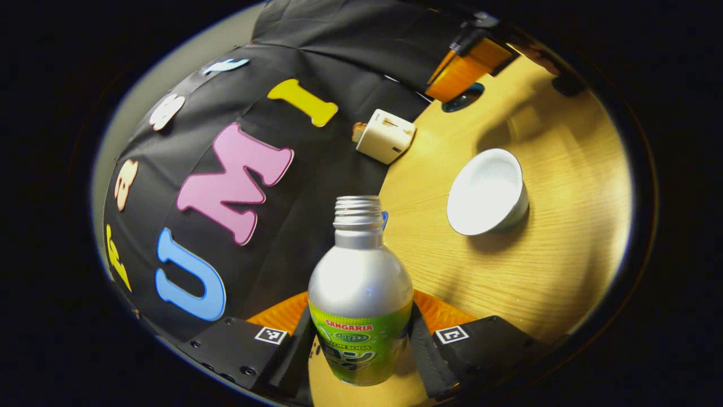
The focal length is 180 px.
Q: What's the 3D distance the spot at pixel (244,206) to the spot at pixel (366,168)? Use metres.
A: It comes to 0.427 m.
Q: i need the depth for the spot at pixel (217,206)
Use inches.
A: It's roughly 15.5 in from the lens.
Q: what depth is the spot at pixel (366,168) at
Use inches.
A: It's roughly 24.5 in from the lens.
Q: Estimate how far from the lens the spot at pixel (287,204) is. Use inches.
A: Around 19.4 in.
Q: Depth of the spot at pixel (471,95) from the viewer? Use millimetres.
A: That's 121 mm.
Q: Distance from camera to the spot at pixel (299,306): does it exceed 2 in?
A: Yep
